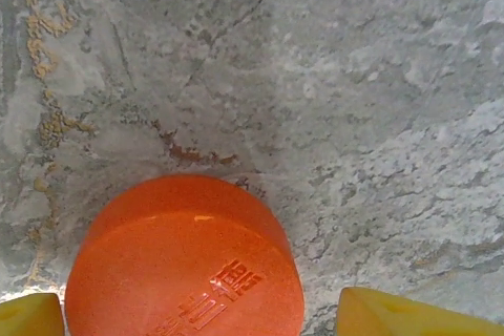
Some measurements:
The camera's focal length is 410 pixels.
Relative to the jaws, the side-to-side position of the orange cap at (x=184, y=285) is 0.3 centimeters to the left.
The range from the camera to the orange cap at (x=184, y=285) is 8.3 centimeters.
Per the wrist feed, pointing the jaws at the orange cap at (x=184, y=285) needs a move up.
